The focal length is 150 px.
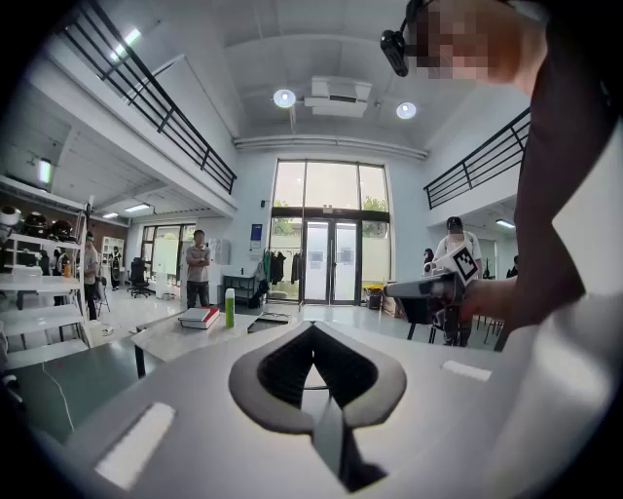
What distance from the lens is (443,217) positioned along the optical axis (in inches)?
123.30

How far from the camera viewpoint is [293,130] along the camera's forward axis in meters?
3.571

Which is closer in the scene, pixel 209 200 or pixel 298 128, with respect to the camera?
pixel 209 200

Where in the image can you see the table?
[166, 340]

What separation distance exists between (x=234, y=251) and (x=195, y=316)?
3.345 meters

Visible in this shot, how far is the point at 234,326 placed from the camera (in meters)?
0.797

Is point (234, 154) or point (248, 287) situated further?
point (234, 154)

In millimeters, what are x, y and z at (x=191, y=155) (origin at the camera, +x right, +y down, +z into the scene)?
(-2402, -1885, 2184)

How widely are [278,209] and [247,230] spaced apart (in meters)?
1.069

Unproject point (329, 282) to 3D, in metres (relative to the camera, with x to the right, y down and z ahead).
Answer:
(0.525, 0.915, 3.914)

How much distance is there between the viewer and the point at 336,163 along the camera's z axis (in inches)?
169.79

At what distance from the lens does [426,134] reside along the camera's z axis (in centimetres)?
318.8

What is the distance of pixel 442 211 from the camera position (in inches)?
124.06

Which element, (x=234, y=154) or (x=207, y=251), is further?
(x=234, y=154)

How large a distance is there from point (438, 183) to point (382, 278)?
129.55 inches

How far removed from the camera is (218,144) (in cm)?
305.6

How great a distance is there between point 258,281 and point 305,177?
329.4 cm

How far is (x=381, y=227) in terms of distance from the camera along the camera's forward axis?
159.84 inches
